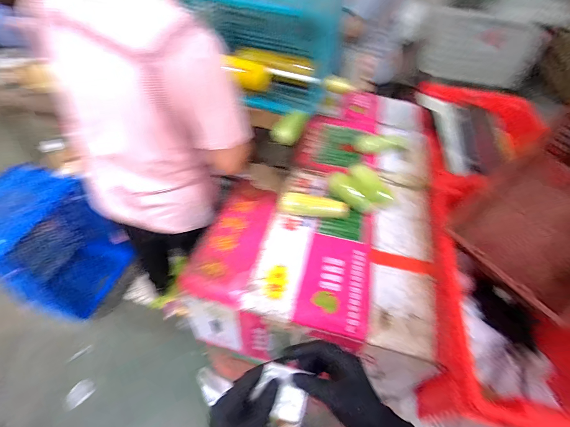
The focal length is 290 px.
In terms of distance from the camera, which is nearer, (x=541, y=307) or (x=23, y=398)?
(x=541, y=307)

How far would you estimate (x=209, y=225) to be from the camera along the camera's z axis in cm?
79.9

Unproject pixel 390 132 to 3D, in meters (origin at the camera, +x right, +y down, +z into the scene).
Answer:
(0.375, -0.289, 1.036)

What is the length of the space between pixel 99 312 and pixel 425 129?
176.3 centimetres

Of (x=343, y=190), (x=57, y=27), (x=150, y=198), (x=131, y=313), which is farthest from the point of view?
(x=131, y=313)

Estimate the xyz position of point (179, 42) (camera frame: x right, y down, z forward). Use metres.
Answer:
(-0.207, -0.337, 0.573)

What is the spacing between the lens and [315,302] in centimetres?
65.8

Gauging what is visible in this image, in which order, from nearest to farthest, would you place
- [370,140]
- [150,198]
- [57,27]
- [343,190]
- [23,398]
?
[57,27] → [150,198] → [343,190] → [370,140] → [23,398]

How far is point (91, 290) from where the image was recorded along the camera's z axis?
150.9cm

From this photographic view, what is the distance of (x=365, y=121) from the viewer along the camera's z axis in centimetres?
113.4

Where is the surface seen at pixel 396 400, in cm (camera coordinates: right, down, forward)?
(31.7, 53.2, 82.9)

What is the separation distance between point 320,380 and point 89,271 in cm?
156.8

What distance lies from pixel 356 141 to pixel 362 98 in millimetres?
317

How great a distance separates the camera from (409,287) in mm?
680

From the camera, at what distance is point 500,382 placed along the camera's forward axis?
0.785 metres

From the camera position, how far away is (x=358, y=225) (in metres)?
0.796

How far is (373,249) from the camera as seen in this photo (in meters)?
0.754

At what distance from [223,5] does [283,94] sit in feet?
1.571

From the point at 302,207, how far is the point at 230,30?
0.977 meters

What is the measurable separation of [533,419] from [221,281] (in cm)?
61.1

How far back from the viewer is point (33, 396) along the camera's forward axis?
1.260 meters

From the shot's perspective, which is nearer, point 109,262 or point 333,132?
point 333,132

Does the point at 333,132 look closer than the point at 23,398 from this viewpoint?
Yes
